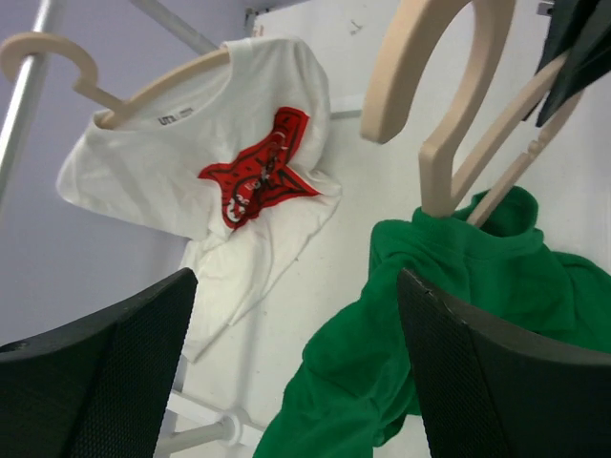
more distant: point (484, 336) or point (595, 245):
point (595, 245)
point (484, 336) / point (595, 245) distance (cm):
46.9
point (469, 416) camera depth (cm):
9.0
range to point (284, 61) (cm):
41.4
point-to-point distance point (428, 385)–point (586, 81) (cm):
24.0
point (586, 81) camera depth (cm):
24.0
